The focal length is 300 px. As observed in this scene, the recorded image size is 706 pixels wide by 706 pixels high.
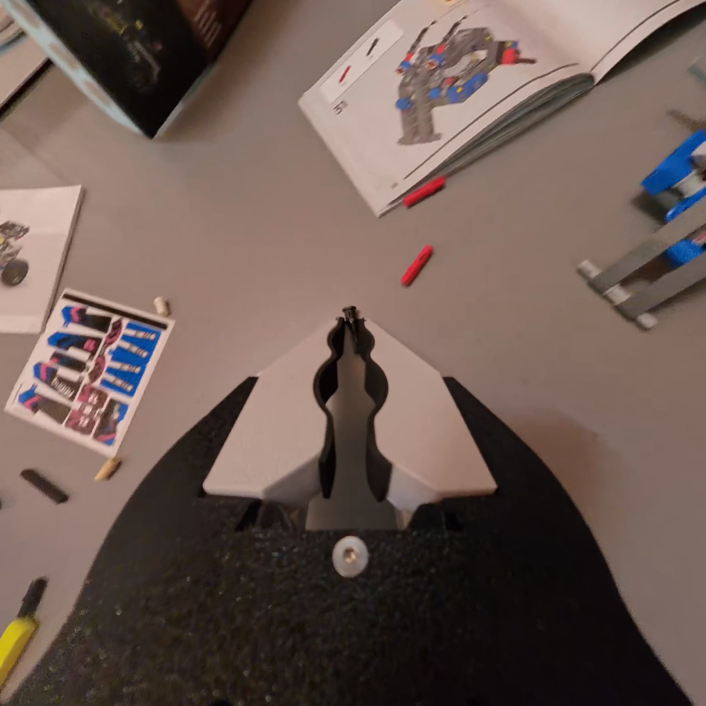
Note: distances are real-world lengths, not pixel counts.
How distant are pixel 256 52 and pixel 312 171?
11.4 centimetres

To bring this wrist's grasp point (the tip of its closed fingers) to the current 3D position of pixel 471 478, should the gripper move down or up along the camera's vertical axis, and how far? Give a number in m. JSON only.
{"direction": "down", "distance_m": 0.043}

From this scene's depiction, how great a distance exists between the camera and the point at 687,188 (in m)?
0.12

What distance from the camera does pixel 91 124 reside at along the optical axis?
0.714 feet

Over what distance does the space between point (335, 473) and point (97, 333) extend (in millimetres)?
165

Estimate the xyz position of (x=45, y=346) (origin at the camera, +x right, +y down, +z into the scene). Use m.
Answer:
(-0.189, -0.004, 0.182)

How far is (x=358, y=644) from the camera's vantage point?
0.134ft

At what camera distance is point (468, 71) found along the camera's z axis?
155mm

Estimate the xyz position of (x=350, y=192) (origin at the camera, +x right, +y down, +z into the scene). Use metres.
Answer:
(-0.001, -0.093, 0.172)

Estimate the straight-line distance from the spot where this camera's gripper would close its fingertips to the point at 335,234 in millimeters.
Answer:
56

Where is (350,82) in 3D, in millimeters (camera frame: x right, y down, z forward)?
(-1, -163, 178)

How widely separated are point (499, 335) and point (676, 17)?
20.7 cm

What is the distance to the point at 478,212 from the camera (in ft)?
0.52

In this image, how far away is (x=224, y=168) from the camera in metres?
0.19

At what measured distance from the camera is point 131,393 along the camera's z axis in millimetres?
166

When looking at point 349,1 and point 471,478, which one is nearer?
point 471,478

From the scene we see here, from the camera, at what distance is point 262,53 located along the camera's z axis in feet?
0.68

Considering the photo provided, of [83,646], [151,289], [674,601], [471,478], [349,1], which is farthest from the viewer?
[349,1]

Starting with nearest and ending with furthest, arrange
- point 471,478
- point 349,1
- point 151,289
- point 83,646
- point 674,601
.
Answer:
point 83,646 < point 471,478 < point 674,601 < point 151,289 < point 349,1

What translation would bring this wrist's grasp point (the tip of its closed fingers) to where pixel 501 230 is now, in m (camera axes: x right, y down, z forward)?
(0.077, -0.049, 0.001)

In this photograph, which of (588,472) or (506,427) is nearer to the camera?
(506,427)

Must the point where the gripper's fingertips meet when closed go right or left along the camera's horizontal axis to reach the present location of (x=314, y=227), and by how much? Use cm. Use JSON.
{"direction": "left", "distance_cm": 2.2}

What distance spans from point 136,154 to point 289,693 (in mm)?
284

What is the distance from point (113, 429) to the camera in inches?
6.41

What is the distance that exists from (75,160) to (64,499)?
22.7 cm

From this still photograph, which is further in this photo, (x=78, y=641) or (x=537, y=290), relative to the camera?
(x=537, y=290)

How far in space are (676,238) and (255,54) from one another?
0.27 metres
